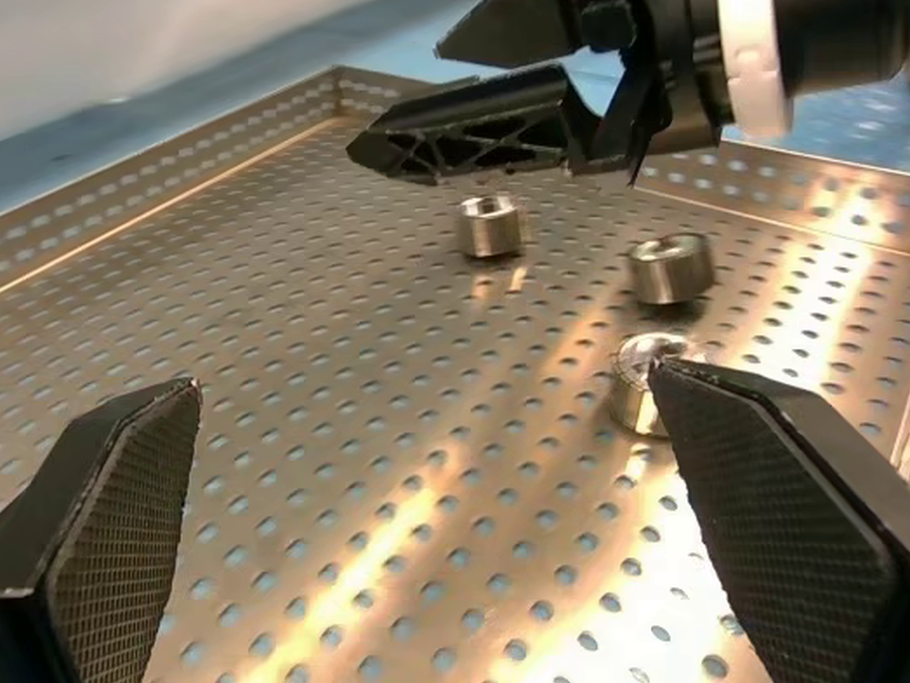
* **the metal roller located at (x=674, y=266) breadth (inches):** 1.5
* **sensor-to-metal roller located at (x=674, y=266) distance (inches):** 11.9
